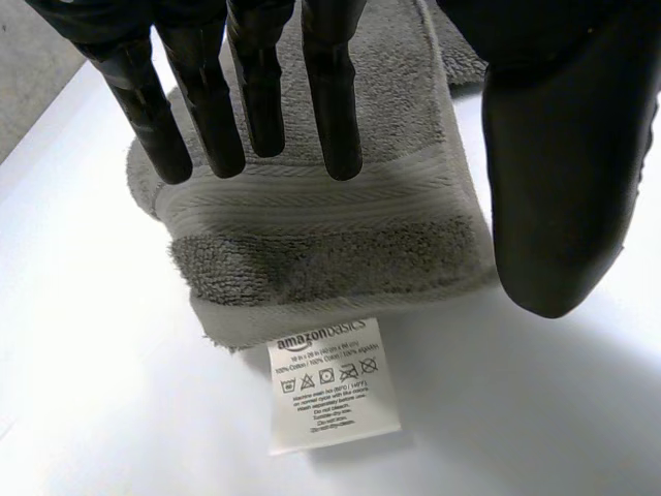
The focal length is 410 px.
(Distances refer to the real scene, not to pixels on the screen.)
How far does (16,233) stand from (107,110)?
0.601 ft

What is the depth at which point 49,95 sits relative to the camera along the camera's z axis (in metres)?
0.660

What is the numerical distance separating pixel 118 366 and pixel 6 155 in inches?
22.80

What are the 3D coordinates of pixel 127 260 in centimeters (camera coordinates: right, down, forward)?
(-16.9, 0.8, 33.4)

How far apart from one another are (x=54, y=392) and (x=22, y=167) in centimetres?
42.7

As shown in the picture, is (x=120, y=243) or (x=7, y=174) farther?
(x=7, y=174)

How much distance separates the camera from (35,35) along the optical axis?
0.620 m

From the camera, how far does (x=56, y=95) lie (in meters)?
0.665

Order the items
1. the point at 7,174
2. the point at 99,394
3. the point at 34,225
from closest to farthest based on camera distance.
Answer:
1. the point at 99,394
2. the point at 34,225
3. the point at 7,174

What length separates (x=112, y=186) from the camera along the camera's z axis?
15.72 inches

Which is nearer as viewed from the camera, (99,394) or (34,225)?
(99,394)

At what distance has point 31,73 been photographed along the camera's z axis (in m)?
0.636

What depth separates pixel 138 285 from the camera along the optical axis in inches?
12.47

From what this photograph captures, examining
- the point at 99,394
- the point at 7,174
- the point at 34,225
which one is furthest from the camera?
the point at 7,174

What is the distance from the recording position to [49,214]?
44.5cm

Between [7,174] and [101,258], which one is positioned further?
[7,174]

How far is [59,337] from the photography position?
1.091 ft

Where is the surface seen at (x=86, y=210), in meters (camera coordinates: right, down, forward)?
(-0.245, -0.041, 0.403)

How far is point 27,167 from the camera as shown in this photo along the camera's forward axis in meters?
0.568

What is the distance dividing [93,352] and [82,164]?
0.846 ft

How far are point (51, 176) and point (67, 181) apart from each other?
58 mm

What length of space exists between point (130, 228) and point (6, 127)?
489 millimetres

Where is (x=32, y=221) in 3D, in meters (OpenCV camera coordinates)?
(-0.344, -0.034, 0.463)
